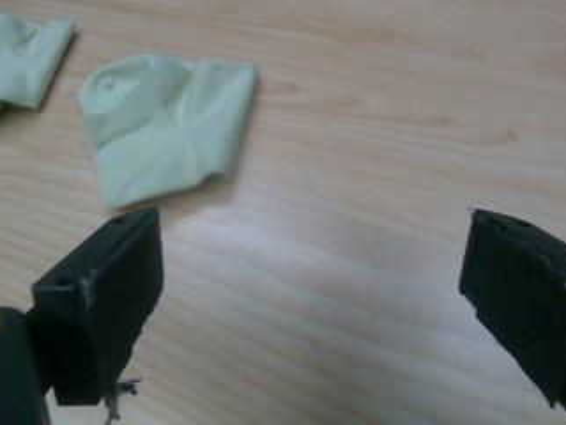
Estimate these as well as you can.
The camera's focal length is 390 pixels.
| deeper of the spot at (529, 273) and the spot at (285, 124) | the spot at (285, 124) |
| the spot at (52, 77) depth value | 23.8 centimetres |
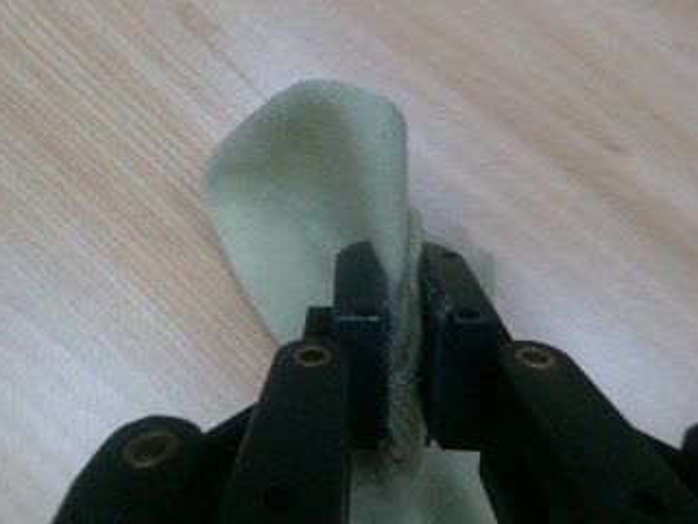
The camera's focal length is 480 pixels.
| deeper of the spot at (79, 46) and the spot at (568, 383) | the spot at (79, 46) |
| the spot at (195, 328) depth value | 13.5 centimetres |
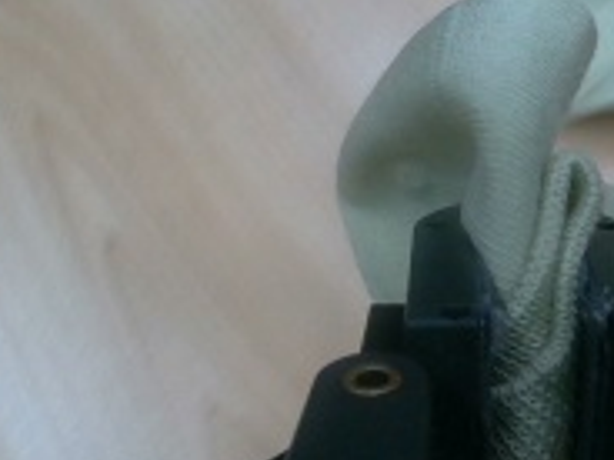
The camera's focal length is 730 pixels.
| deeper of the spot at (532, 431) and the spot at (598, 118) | the spot at (598, 118) |
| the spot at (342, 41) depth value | 24.3 centimetres |
